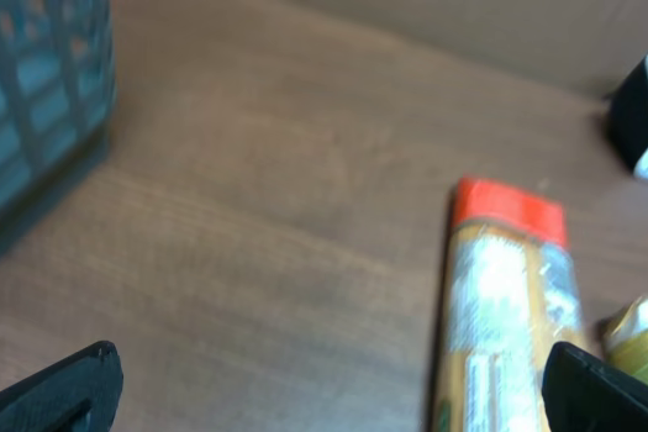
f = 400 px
For the next grasp on the grey plastic basket located at column 21, row 51, shift left or shift right?
=> Left.
Would the hand remain short of the grey plastic basket located at column 21, row 51 following a 18 cm forward move along its axis?
=> No.
